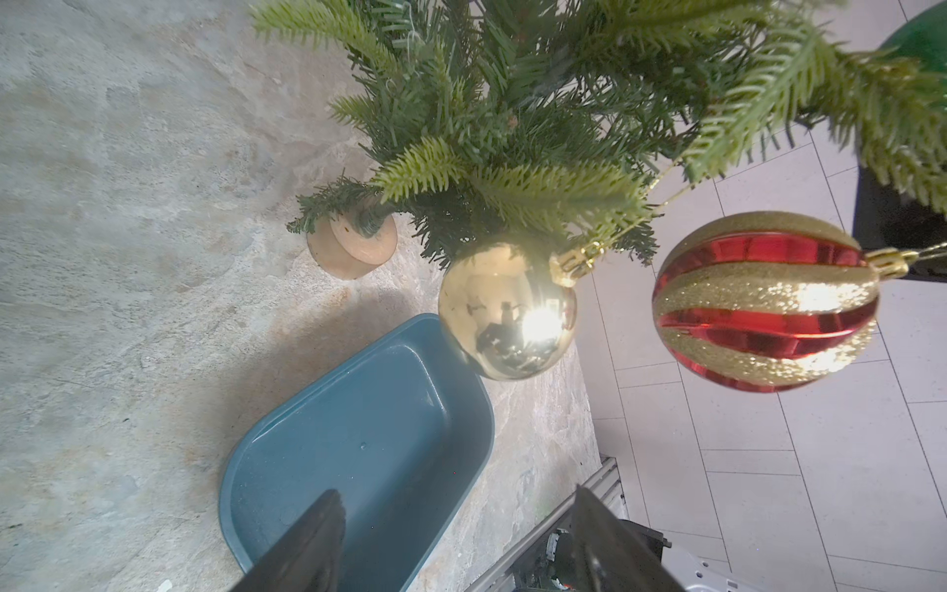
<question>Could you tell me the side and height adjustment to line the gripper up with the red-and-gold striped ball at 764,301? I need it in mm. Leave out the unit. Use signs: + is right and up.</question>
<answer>[+133, +27]</answer>
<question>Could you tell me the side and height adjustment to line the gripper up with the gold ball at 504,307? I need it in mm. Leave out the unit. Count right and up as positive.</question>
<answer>[+16, +35]</answer>
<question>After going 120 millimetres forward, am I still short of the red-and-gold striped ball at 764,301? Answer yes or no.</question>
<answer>No.</answer>
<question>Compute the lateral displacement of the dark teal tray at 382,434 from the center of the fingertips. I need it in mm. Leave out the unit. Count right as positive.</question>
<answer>-79</answer>
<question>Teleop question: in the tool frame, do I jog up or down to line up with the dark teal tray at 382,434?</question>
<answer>down</answer>
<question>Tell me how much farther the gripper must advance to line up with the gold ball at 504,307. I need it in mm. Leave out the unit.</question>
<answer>45</answer>
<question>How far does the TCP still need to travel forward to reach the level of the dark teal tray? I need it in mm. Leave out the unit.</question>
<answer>184</answer>
